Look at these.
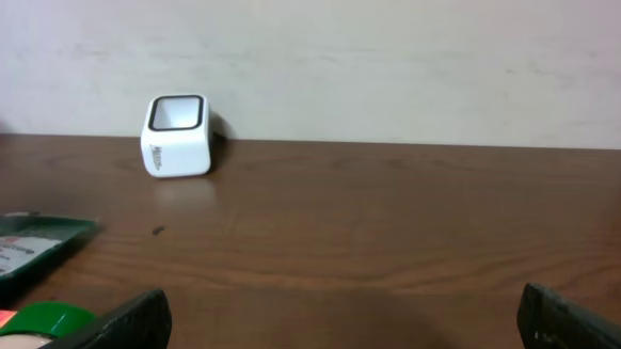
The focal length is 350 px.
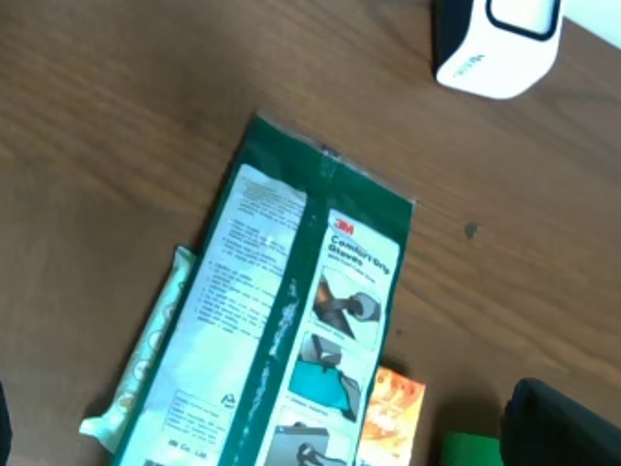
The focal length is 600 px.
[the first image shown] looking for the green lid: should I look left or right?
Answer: Left
